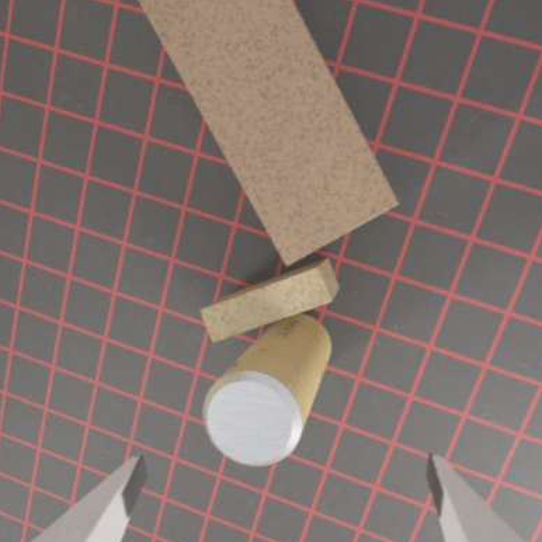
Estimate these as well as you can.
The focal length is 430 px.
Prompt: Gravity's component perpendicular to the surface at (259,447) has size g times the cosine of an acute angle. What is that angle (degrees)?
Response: 0

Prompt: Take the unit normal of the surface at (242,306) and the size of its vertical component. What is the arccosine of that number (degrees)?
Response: 0

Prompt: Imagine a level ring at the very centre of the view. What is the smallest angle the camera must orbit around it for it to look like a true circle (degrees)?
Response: 17

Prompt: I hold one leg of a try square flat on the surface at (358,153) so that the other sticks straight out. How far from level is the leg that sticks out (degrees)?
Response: 90

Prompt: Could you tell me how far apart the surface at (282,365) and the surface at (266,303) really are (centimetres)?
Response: 6.7

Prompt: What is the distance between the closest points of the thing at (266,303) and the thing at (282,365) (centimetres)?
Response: 0.6

